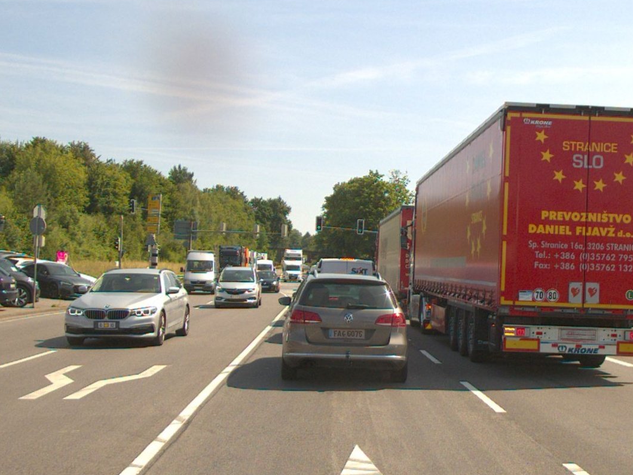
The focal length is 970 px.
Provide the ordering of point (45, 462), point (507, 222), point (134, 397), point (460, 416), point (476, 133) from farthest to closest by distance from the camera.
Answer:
point (476, 133)
point (507, 222)
point (134, 397)
point (460, 416)
point (45, 462)

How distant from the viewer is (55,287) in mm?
42667

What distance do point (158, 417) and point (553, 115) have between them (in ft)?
25.3

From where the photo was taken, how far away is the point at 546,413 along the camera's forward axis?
10386 millimetres

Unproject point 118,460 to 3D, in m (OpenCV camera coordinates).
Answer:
(-1.57, 1.68, 7.71)

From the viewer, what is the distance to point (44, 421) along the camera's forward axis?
9.64 meters

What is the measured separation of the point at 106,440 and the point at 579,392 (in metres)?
6.75

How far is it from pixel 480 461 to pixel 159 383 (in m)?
6.14

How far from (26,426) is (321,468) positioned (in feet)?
11.1

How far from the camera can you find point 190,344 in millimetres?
19653

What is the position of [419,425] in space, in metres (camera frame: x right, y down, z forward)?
(1.03, 1.78, 9.50)

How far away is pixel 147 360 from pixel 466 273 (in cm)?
602

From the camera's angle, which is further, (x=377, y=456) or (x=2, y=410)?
(x=2, y=410)

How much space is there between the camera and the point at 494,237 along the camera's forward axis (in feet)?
48.8

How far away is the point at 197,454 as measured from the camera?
7.89 metres

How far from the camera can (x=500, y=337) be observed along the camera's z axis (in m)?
14.5

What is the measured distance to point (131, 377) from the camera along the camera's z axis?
13639 millimetres

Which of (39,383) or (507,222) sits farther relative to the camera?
(507,222)

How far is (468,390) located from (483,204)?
4.60 m

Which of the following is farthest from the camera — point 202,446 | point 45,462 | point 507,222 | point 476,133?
point 476,133

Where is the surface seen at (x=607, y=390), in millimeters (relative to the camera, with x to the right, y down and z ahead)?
(3985, 2002, 12967)

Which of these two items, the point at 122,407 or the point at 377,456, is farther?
the point at 122,407

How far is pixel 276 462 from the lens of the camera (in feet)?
24.9
